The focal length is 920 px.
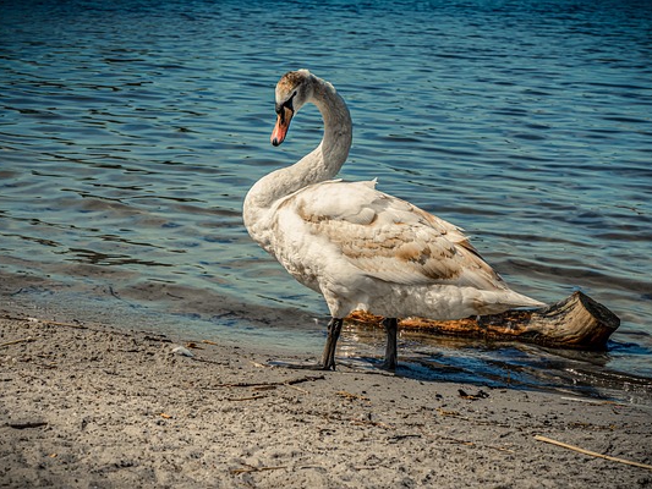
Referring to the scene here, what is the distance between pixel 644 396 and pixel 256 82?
14.5 meters

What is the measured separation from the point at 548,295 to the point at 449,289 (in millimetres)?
2876

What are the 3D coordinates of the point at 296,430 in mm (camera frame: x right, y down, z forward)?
(-143, 910, 4486)

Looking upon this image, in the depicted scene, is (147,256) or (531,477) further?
(147,256)

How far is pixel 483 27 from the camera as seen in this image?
3244 cm

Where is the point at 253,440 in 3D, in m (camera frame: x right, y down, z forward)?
(-0.34, 0.92, 4.29)

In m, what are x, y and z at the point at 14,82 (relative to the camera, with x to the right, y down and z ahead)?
(-6.24, -3.24, 18.46)

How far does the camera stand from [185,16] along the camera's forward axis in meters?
32.5

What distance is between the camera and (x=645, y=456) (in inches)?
182

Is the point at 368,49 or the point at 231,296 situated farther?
the point at 368,49

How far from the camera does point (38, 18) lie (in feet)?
96.5

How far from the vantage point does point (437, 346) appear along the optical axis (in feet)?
24.1

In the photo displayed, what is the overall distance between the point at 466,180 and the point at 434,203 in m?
1.36

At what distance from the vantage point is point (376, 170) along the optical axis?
42.0ft

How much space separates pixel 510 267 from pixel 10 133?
8389mm

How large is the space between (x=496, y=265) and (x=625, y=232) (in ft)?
7.16

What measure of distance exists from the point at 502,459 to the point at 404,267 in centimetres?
187

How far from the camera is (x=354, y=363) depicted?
22.0ft

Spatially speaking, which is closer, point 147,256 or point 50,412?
point 50,412

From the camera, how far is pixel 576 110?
1801cm

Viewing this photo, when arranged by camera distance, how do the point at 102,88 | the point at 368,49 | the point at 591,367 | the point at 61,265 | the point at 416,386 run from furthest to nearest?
the point at 368,49
the point at 102,88
the point at 61,265
the point at 591,367
the point at 416,386

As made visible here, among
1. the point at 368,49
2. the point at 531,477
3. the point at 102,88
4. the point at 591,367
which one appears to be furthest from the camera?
the point at 368,49

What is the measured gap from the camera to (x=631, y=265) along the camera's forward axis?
9.46m
